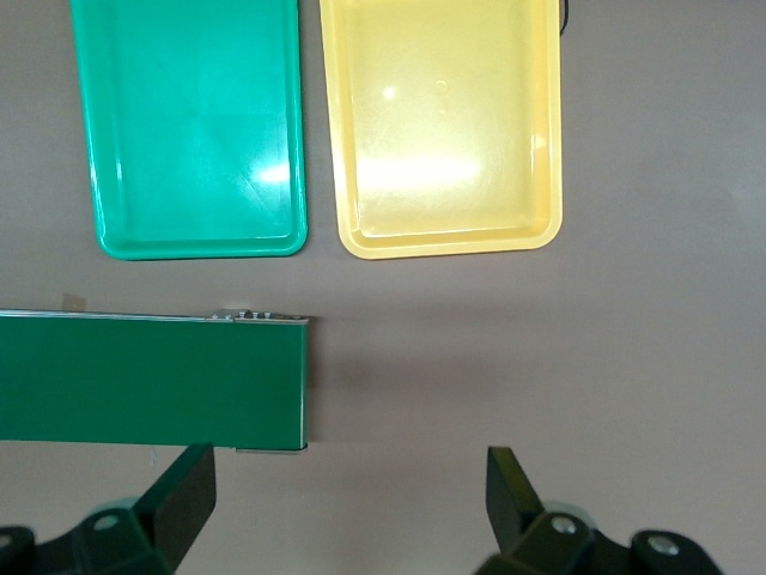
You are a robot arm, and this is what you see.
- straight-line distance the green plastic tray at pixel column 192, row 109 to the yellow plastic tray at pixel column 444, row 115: 30.3 cm
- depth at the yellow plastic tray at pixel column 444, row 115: 55.3 cm
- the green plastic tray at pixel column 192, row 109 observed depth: 55.3 cm
